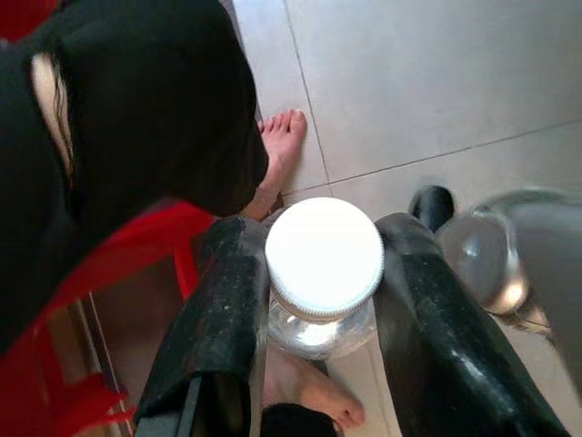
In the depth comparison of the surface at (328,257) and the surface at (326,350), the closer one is the surface at (328,257).
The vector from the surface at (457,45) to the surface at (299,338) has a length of sixty-four centimetres.
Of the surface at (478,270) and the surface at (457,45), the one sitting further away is the surface at (457,45).
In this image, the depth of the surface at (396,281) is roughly seven centimetres.
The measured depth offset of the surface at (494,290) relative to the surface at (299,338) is sixteen centimetres.
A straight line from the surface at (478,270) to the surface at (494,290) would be two centimetres long.
